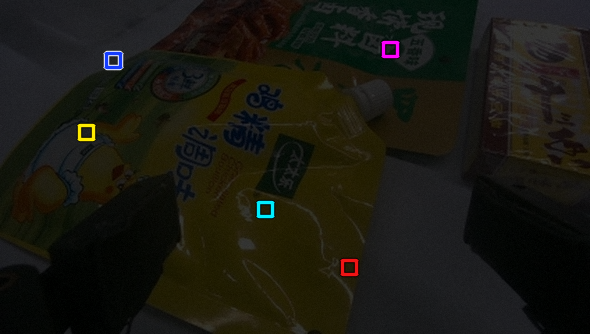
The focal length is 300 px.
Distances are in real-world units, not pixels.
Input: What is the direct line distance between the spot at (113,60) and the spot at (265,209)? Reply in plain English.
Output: Straight line: 20.3 cm.
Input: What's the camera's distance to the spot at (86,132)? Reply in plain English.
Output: Roughly 16.4 cm.
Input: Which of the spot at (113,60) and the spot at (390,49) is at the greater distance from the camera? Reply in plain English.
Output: The spot at (113,60) is deeper.
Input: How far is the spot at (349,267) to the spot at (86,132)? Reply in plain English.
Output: approx 15.4 cm
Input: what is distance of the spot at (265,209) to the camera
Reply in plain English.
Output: Maybe 13.5 cm.
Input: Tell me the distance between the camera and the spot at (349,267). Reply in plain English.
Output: Its depth is about 12.2 cm.
